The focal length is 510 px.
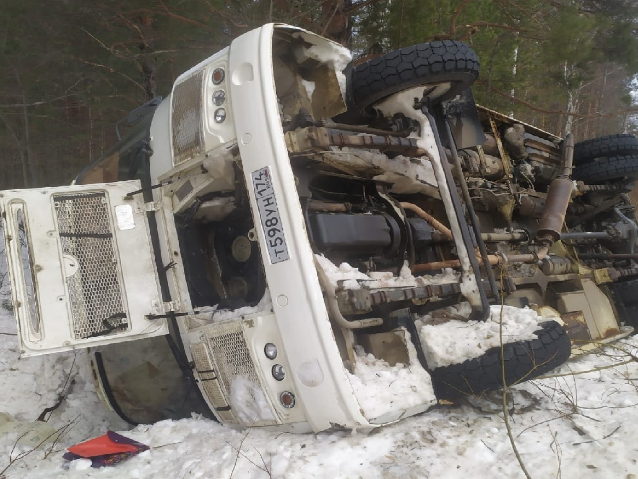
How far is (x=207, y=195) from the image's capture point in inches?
114

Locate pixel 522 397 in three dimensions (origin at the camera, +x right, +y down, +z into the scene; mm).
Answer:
(1144, 889, 2829)

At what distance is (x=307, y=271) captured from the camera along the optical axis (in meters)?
2.16

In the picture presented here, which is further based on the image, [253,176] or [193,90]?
[193,90]

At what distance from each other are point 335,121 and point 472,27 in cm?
432

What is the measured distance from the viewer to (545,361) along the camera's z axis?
8.67 ft

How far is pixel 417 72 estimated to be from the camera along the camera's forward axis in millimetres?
2839

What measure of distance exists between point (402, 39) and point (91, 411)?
5530mm

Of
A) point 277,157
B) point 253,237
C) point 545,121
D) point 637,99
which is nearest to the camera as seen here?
point 277,157

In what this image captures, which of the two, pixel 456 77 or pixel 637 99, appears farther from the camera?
pixel 637 99

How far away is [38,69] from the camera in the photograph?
697 centimetres

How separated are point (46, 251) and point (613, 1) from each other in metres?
7.23

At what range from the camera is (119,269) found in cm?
281

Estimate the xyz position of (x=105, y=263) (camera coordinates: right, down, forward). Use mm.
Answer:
(-1170, 134, 2812)

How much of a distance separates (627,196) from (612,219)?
37 centimetres

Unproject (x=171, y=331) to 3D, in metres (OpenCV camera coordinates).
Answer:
(-0.83, 0.52, 2.88)

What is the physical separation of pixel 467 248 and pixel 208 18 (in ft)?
15.4

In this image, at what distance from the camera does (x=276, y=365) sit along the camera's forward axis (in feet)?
7.67

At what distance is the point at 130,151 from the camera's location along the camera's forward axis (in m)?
3.27

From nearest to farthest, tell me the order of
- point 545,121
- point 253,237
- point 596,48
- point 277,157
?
point 277,157 < point 253,237 < point 596,48 < point 545,121

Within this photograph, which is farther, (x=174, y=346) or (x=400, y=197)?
(x=400, y=197)

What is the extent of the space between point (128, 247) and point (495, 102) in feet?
20.2

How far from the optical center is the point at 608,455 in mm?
2222
